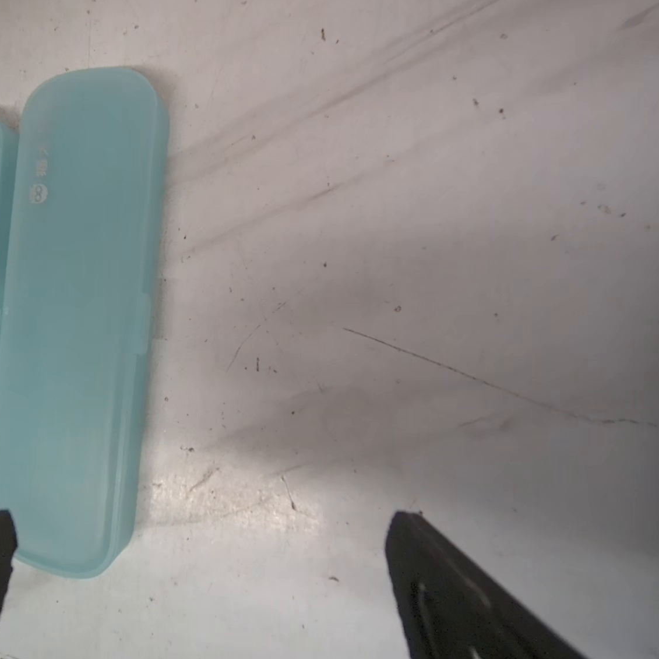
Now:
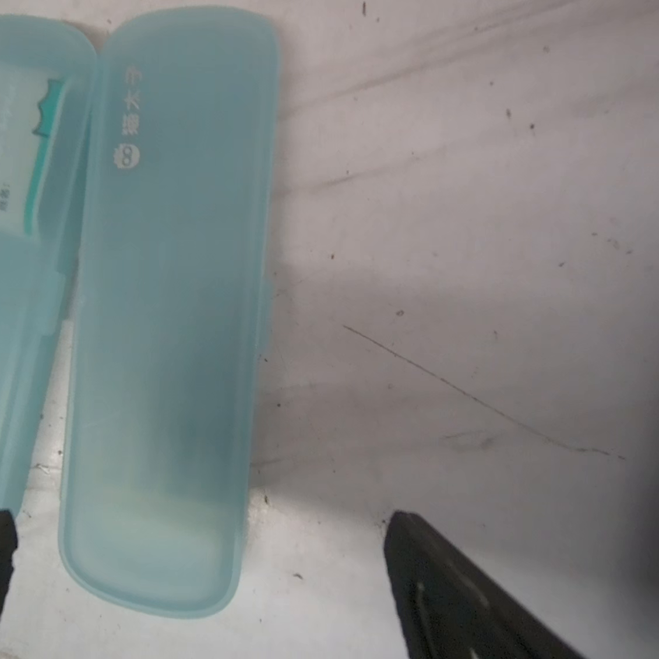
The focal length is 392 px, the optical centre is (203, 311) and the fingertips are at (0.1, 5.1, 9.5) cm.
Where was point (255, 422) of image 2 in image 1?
[271, 431]
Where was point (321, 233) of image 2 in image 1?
[312, 245]
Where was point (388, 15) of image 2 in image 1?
[347, 35]
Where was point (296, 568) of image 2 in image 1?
[331, 571]
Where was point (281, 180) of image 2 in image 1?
[266, 202]
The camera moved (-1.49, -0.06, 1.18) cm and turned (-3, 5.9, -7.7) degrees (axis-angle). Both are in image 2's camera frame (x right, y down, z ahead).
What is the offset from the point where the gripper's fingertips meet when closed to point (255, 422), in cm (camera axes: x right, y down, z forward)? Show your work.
Match in image 1: (271, 431)
Lens distortion: small
With the camera's turn undone = (271, 431) rotated by (3, -5.9, 7.7) degrees = (215, 413)
Parallax in x = 215 - 255 = -40 px
Pixels from centre = 215 - 203 = 12 px
Depth = (focal length · move right - pixels from centre · move ahead) / parallax = (392 · (-1.49) - 12 · 1.18) / (-40) = (-584.08 - 14.16) / (-40) = -598.24 / (-40) = 15.0 cm
Right of the camera ≈ 2.0 cm
Down from the camera ≈ 3.9 cm
Offset = (right, down, depth) - fingertips = (2.0, 3.9, 15.0) - (0.1, 5.1, 9.5) = (1.9, -1.2, 5.5) cm
Is that point where the fingertips would close? no
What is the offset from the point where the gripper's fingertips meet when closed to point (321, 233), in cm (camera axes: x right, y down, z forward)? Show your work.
Match in image 1: (312, 245)
Lens distortion: small
With the camera's turn undone = (312, 245) rotated by (3, -5.9, 7.7) degrees = (280, 238)
Parallax in x = 280 - 321 = -41 px
Pixels from centre = 280 - 203 = 77 px
Depth = (focal length · move right - pixels from centre · move ahead) / parallax = (392 · (-1.49) - 77 · 1.18) / (-41) = (-584.08 - 90.86) / (-41) = -674.94 / (-41) = 16.5 cm
Right of the camera ≈ 5.0 cm
Down from the camera ≈ -3.0 cm
Offset = (right, down, depth) - fingertips = (5.0, -3.0, 16.5) - (0.1, 5.1, 9.5) = (4.9, -8.1, 7.0) cm
Is that point where the fingertips would close? no
